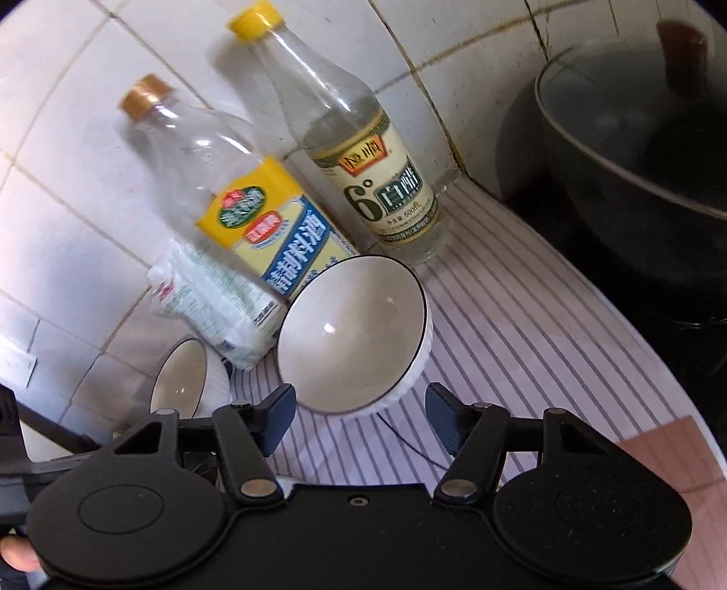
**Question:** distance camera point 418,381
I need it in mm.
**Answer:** about 228 millimeters

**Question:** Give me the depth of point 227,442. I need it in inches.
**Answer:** about 2.8 inches

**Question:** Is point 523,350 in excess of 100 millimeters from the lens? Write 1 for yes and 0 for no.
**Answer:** 1

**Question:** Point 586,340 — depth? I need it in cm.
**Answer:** about 17.2 centimeters

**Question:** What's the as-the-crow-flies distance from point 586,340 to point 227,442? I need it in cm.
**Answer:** about 20.0 centimeters

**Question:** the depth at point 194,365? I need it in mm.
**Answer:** about 344 millimeters

